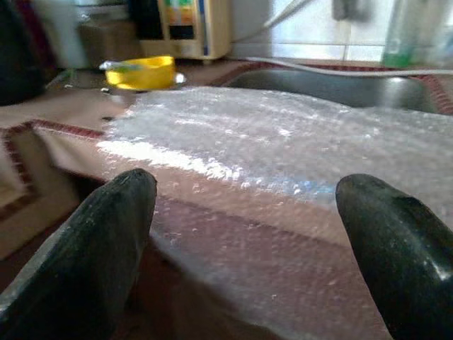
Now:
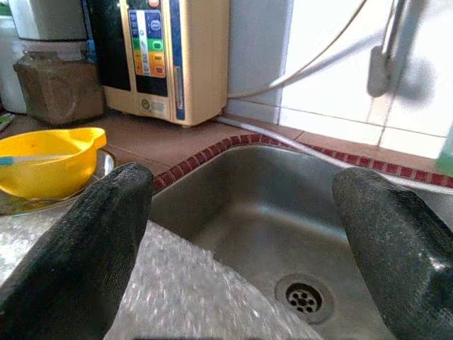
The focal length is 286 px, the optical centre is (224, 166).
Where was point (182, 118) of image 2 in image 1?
[207, 54]
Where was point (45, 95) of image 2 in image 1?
[104, 47]
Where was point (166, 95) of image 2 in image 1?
[194, 38]
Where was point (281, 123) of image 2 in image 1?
[274, 55]
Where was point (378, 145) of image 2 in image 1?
[343, 58]
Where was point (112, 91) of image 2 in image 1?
[147, 43]
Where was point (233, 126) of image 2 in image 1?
[239, 60]
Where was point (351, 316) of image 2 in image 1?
hidden
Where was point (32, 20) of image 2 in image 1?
out of view
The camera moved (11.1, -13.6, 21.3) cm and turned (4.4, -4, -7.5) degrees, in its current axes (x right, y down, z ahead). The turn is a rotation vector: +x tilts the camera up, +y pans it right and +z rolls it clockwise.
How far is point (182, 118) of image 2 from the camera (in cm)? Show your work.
Same point in image 1: (207, 54)
Lens distortion: small
Corrected for the turn = (207, 54) rotated by (-4.4, 4, 7.5) degrees = (240, 79)
Shift in x = 240 - 182 = 58 px
Pixels from centre = 240 - 224 = 16 px
Depth = (focal length * move right - pixels from centre * move ahead) / shift = (286 * 11.1 - 16 * 21.3) / 58 = (3174.6 - 340.8) / 58 = 2833.8 / 58 = 48.9 cm
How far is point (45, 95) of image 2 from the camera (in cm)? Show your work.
Same point in image 1: (104, 47)
Lens distortion: small
Corrected for the turn = (104, 47) rotated by (-4.4, 4, 7.5) degrees = (144, 62)
Shift in x = 144 - 45 = 99 px
Pixels from centre = 144 - 224 = -80 px
Depth = (focal length * move right - pixels from centre * move ahead) / shift = (286 * 11.1 - (-80) * 21.3) / 99 = (3174.6 - (-1704)) / 99 = 4878.6 / 99 = 49.3 cm
